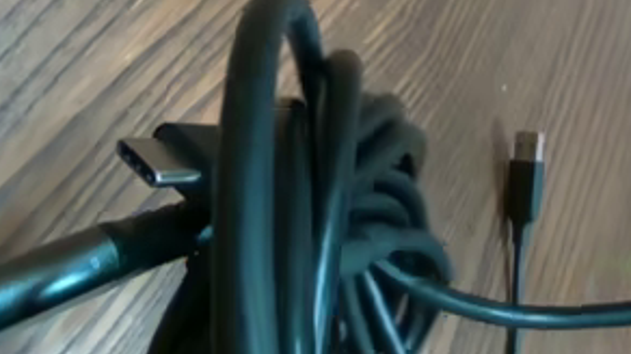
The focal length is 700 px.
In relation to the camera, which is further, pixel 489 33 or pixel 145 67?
pixel 489 33

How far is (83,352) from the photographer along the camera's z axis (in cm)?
18.2

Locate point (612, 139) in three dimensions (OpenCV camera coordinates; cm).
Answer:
(16.4, -2.1, 38.8)

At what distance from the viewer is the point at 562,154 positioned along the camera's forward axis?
35.1cm

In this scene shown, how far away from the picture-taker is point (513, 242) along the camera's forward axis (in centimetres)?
31.7

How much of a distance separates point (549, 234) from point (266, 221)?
0.953 feet

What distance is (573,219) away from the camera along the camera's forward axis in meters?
0.355

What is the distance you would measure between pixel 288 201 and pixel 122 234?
1.73 inches

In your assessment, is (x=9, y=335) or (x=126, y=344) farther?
(x=126, y=344)

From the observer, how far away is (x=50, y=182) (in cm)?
17.7

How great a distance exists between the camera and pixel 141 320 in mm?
193

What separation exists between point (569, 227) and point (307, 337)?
0.985 ft

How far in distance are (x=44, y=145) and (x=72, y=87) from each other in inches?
0.67

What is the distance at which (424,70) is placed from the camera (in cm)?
27.9

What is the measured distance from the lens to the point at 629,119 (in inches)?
15.92

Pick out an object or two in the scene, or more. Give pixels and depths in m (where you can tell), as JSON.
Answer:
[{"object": "barrel plug", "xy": [5, 294]}, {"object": "USB-C plug", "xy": [532, 180], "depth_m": 0.310}, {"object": "flat plug", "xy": [156, 162]}]

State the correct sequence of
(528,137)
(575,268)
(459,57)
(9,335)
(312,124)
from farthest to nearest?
(575,268) > (528,137) > (459,57) > (9,335) > (312,124)

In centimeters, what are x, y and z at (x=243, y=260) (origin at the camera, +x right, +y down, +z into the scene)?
(-0.7, 0.8, 7.2)
